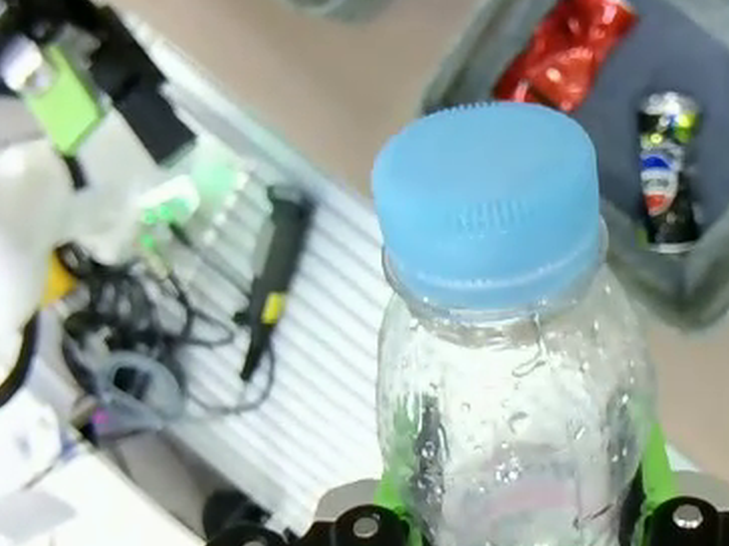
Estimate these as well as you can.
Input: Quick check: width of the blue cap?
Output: Approx. 1.1 inches
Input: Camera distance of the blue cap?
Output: Approx. 3.6 inches
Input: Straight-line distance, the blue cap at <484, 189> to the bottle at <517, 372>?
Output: Approx. 1.1 inches
